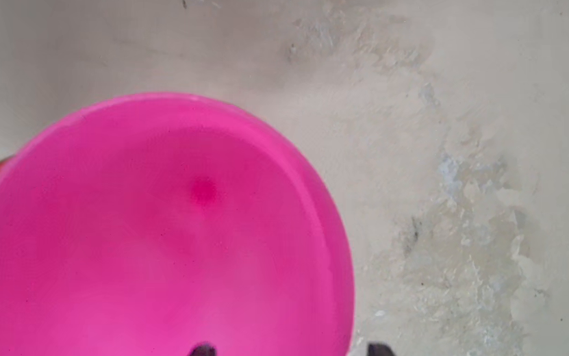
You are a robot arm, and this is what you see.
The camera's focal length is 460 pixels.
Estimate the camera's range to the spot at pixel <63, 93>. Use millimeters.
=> 254
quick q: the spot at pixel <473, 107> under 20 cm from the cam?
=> no
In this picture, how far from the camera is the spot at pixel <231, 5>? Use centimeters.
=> 25.6
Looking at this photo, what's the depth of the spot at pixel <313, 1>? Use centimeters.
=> 25.9
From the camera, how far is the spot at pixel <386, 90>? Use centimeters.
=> 26.9
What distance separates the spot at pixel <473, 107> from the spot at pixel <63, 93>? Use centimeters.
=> 23.8
